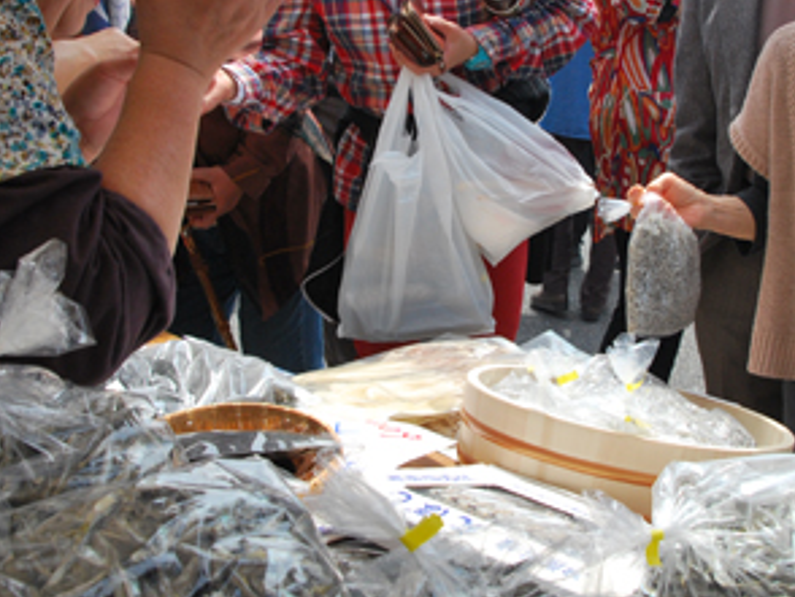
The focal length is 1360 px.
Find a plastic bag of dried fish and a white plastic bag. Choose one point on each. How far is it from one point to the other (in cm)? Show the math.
Plastic bag of dried fish: pixel (17, 422), depth: about 113.6 cm
White plastic bag: pixel (412, 236), depth: about 232.6 cm
Offset across the image: about 26.3 cm
Depth offset = 232.6 - 113.6 = 119.0 cm
Distance = sqrt(offset across the image^2 + depth offset^2) = sqrt(26.3^2 + 119.0^2) = 121.9 cm
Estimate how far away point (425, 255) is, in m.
2.344
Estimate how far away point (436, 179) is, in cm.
231.4
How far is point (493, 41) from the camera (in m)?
2.415
